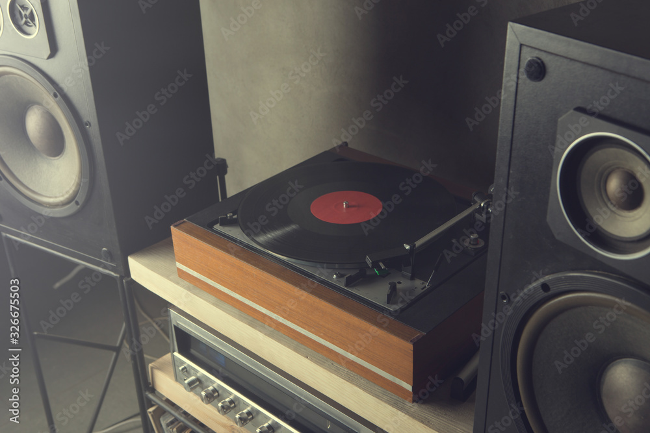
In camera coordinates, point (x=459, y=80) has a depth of 1.45 meters.
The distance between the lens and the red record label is 1.32 meters.
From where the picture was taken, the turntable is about 1.19 meters away.
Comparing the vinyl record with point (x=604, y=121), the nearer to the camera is point (x=604, y=121).
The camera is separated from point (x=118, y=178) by 1.42 meters.
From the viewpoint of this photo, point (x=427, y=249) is 1.22 meters away.
